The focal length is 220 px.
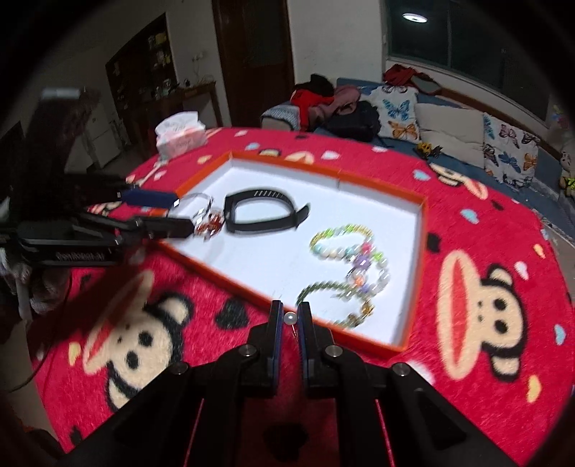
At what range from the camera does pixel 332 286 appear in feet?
0.637

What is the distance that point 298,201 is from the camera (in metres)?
0.276

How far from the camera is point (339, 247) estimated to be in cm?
22.2

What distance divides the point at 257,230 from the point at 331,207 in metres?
0.095

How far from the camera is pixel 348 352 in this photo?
0.078m

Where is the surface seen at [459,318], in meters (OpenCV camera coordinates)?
(0.164, 0.067, 0.157)

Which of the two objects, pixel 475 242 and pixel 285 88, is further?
pixel 285 88

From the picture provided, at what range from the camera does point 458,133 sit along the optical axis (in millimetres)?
1084

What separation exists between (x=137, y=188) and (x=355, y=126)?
134.4cm

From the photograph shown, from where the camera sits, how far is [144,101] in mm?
2899

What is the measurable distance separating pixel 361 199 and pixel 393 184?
3.00 inches

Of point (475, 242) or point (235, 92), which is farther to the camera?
point (235, 92)

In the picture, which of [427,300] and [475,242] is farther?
[475,242]

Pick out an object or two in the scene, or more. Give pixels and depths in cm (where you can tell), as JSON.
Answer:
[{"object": "small white pearl earring", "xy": [290, 317]}, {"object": "green bead bracelet", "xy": [334, 298]}, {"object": "tissue pack", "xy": [179, 138], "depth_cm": 41.7}, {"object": "orange-rimmed white tray", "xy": [416, 259], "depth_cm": 19.0}, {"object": "black wristband", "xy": [262, 212], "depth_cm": 26.7}]

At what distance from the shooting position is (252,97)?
2054 millimetres

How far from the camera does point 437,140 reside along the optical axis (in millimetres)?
1154

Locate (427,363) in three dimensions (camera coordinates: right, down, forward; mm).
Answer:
(115, 95, 138)

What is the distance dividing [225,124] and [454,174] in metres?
2.733
